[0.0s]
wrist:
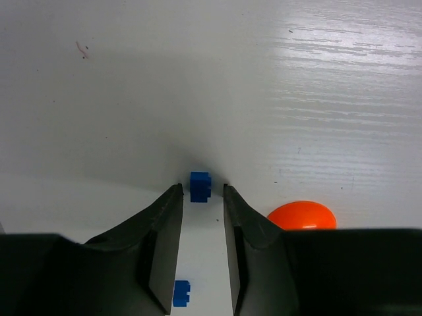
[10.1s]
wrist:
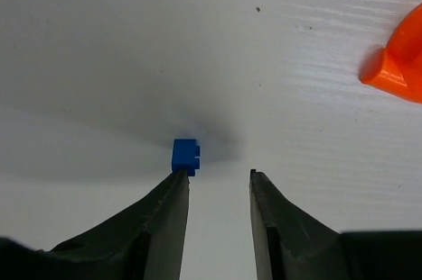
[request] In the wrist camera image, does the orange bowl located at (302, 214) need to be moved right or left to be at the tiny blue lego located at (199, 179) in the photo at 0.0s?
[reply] left
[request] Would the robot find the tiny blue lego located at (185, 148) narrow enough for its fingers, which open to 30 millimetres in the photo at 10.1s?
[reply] yep
